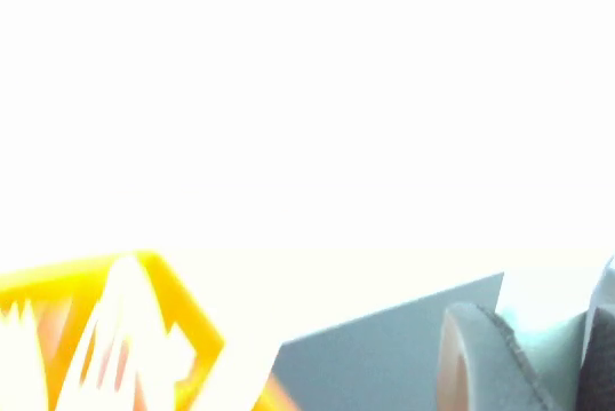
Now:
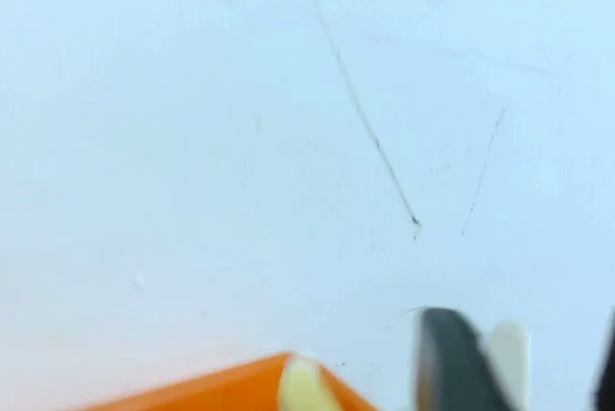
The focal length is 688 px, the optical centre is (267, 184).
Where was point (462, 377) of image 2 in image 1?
on the gripper
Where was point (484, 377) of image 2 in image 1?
on the gripper
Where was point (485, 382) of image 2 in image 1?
on the gripper
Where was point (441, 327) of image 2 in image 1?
on the gripper
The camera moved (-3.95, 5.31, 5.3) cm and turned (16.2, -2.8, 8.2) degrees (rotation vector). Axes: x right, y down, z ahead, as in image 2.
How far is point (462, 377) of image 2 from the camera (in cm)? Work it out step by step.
In image 1: it moves with the camera, so can't triangulate
Depth by eye ≈ 8.7 cm
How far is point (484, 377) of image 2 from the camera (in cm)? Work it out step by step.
In image 1: it moves with the camera, so can't triangulate
Depth by eye ≈ 8.7 cm
